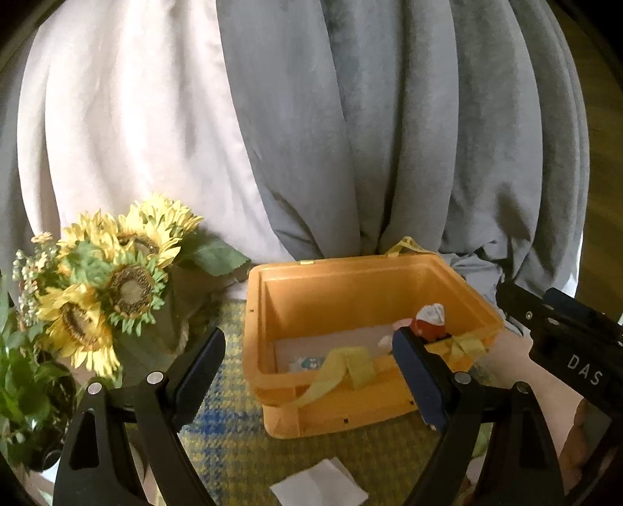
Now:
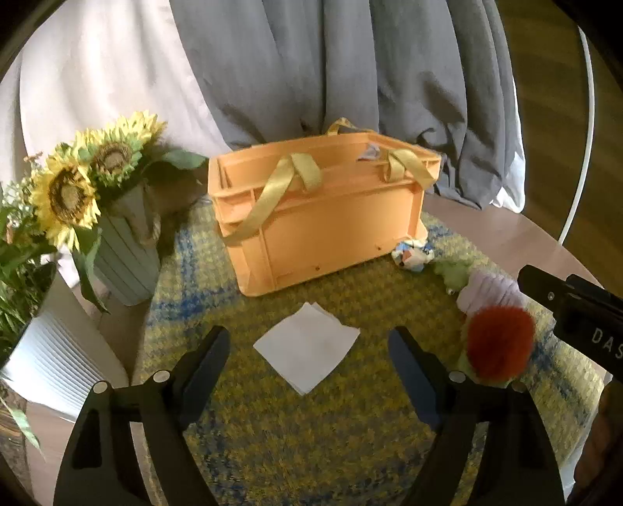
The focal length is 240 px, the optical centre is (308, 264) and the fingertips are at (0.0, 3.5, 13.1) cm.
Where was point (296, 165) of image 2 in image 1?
[349, 366]
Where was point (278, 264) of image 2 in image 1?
[307, 413]
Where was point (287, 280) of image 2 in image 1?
[314, 430]
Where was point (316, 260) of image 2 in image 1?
[346, 412]
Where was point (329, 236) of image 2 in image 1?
[365, 401]
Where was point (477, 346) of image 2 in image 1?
out of view
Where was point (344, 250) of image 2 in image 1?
[377, 405]
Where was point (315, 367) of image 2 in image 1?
out of view
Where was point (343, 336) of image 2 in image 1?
[352, 496]
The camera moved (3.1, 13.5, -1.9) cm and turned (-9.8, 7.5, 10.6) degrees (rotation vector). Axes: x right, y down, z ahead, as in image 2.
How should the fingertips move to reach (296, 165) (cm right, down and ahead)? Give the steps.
In image 1: (349, 366)
Lens distortion: too large to triangulate
Estimated depth ≈ 20.6 cm
Right of the camera ≈ -1.1 cm
Down from the camera ≈ -9.1 cm
From the fingertips = (right, down, depth) − fingertips = (-1.1, -9.1, 20.6) − (0.0, 3.5, 13.1) = (-1.1, -12.6, 7.5) cm
Would closing now pinch that exact spot? no
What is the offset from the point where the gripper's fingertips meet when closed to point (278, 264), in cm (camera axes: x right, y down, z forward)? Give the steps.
In image 1: (307, 413)
Lens distortion: too large to triangulate
Estimated depth ≈ 28.4 cm
Right of the camera = (x − centre x) × depth ÷ focal length = (278 − 308) × 28.4 ÷ 240 = -3.5 cm
Down from the camera = (y − centre y) × depth ÷ focal length = (264 − 264) × 28.4 ÷ 240 = 0.0 cm
From the fingertips = (right, down, depth) − fingertips = (-3.5, 0.0, 28.4) − (0.0, 3.5, 13.1) = (-3.5, -3.5, 15.3) cm
Would closing now pinch that exact spot? no
